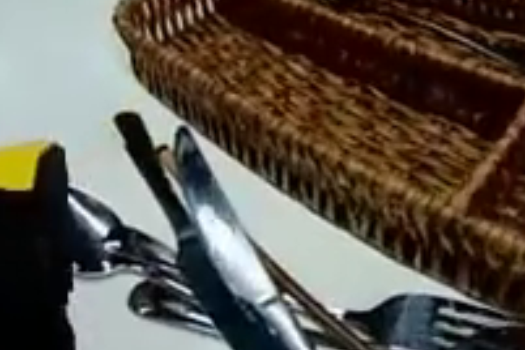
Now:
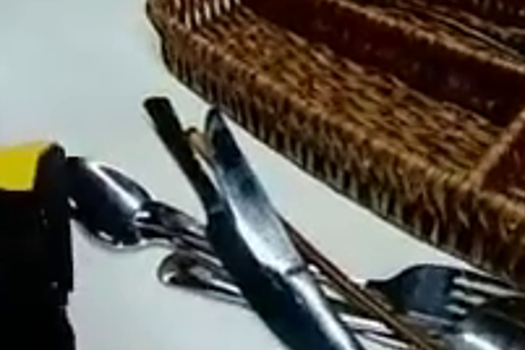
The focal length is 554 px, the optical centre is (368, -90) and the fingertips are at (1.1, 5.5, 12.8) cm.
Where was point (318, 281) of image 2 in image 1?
[293, 312]
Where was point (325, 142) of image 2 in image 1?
[298, 162]
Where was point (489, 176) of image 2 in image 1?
[475, 199]
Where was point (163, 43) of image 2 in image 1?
[132, 55]
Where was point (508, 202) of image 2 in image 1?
[494, 228]
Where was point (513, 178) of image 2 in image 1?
[502, 198]
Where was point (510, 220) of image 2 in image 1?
[498, 247]
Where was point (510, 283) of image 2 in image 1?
[501, 311]
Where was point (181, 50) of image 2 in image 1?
[150, 63]
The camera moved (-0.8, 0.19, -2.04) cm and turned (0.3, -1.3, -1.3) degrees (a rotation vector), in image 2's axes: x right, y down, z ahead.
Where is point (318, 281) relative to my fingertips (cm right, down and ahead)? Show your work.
Match in image 1: (293, 312)
Lens distortion: too large to triangulate
Estimated depth ≈ 20.0 cm
Right of the camera ≈ -2.2 cm
Down from the camera ≈ 16.1 cm
From the fingertips = (right, down, depth) - fingertips = (-2.2, 16.1, 20.0) - (1.1, 5.5, 12.8) = (-3.3, 10.6, 7.2) cm
Between the fingers? no
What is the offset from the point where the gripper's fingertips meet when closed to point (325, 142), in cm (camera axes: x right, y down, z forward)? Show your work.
Match in image 1: (298, 162)
Lens distortion: too large to triangulate
Estimated depth ≈ 24.9 cm
Right of the camera ≈ -2.1 cm
Down from the camera ≈ 11.2 cm
From the fingertips = (right, down, depth) - fingertips = (-2.1, 11.2, 24.9) - (1.1, 5.5, 12.8) = (-3.2, 5.7, 12.1) cm
Between the fingers? no
